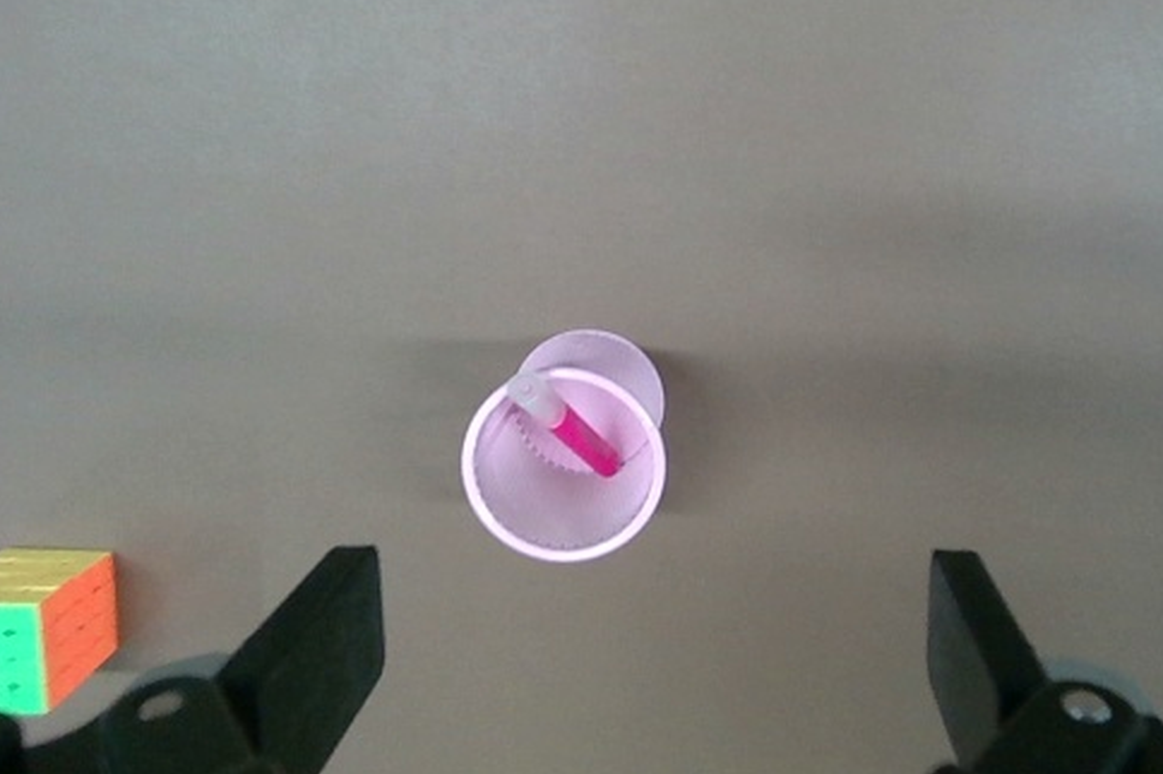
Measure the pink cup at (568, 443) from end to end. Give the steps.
Actual size ~ 9.0 cm
Edge pixels: (505, 383), (648, 519)
Apparent size = sqrt((648 - 505)**2 + (519 - 383)**2) = 197 px
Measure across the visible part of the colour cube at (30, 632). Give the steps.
Actual size ~ 8.6 cm
Edge pixels: (30, 549), (30, 715)
Apparent size = 715 - 549 = 166 px
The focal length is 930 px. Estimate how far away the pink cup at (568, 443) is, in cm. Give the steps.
Distance from the camera = focal length * actual size / apparent size = 930 * 9.0 / 197 = 42.5 cm
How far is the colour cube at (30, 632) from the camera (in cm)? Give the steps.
Distance from the camera = focal length * actual size / apparent size = 930 * 8.6 / 166 = 48.2 cm
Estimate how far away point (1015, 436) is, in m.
0.518
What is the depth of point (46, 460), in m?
0.508
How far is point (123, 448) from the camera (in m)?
0.508
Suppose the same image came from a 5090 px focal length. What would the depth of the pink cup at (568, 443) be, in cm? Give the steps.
Distance from the camera = focal length * actual size / apparent size = 5090 * 9.0 / 197 = 232.5 cm
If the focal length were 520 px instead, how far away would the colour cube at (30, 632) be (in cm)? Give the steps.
Distance from the camera = focal length * actual size / apparent size = 520 * 8.6 / 166 = 26.9 cm
